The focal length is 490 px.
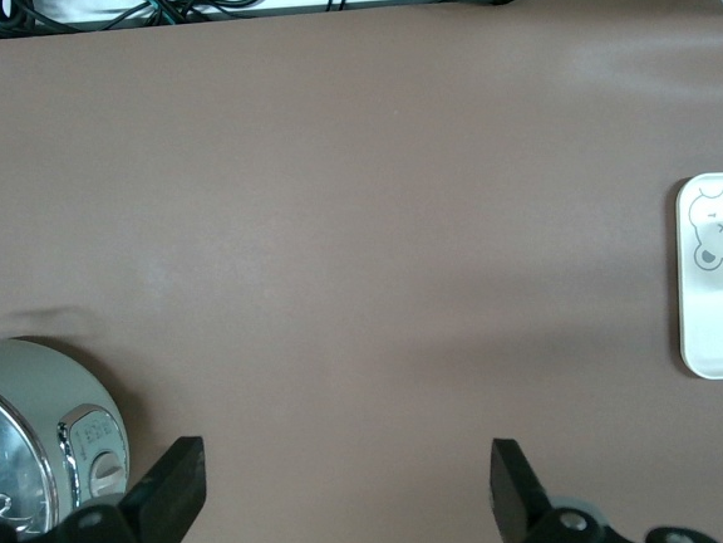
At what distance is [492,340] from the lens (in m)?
0.519

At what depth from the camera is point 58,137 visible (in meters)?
0.527

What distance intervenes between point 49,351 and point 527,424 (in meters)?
0.499

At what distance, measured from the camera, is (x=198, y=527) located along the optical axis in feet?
1.710

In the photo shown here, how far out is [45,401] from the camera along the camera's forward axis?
0.424 metres

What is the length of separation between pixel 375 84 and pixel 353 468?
0.412 m

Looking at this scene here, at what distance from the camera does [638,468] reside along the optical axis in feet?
1.686

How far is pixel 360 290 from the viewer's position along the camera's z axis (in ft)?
1.712

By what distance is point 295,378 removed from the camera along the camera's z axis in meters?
0.522

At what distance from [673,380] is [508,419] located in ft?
0.612

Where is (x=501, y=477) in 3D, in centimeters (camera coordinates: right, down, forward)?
(4.0, 5.8, 13.4)

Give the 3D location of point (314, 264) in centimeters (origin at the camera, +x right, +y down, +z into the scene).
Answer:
(-5.0, -0.7, 52.3)

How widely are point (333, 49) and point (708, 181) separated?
431mm

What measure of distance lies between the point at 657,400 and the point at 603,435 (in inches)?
2.79

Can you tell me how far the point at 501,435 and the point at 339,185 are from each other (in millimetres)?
321

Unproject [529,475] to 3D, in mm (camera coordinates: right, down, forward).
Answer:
(44, 53, 124)

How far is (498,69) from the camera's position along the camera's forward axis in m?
0.522

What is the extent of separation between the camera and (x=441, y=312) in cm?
52.0
